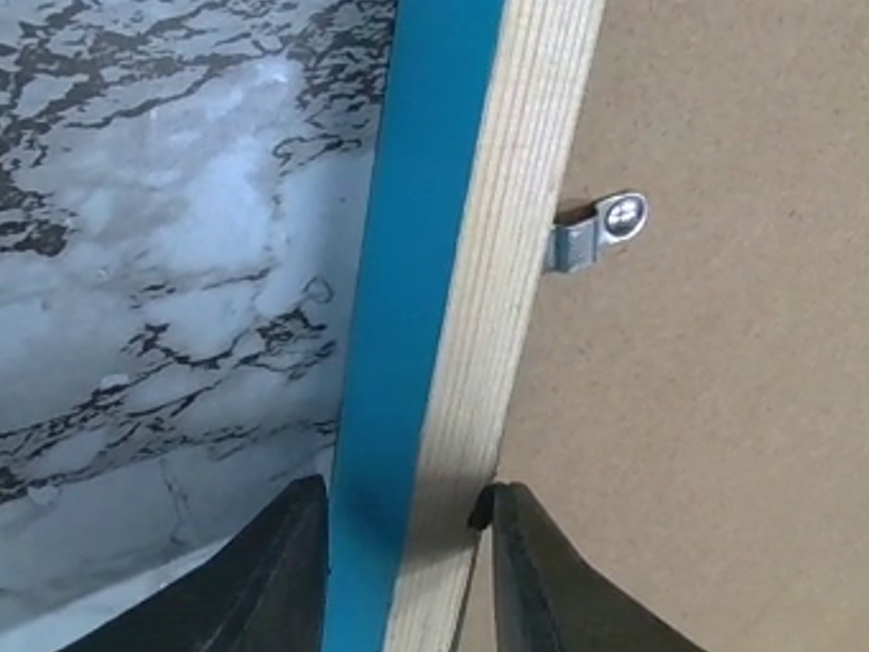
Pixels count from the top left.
[request] Does the metal clip at (612, 222) lie on the left-hand or right-hand side of the gripper?
[reply] right
[request] The metal clip at (612, 222) — how far ahead of the fingertips along the approach axis?
[reply] 1.2 inches
